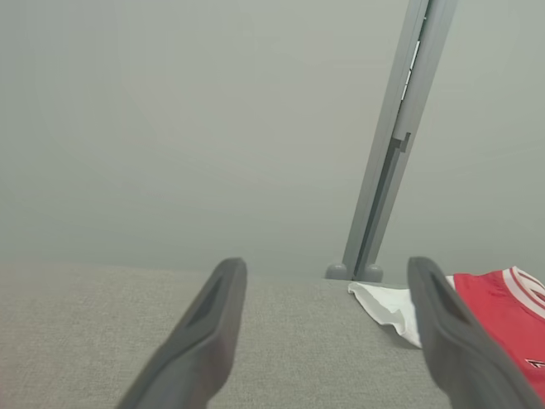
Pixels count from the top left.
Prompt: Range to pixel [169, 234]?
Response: 68.8 cm

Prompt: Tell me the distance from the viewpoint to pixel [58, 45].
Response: 56.4 cm

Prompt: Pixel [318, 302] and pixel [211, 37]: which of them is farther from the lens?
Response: pixel [211, 37]

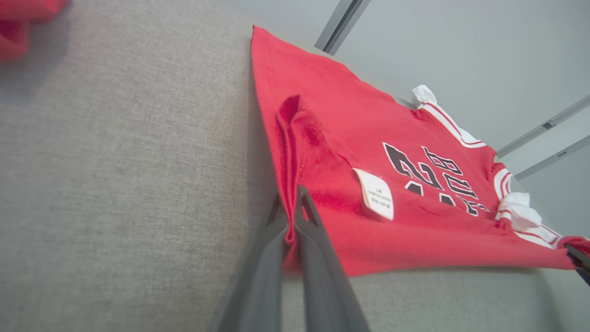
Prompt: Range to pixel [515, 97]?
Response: 79.2 cm

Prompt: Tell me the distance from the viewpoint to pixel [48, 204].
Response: 8.4 cm

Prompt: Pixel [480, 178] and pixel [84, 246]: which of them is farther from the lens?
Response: pixel [480, 178]

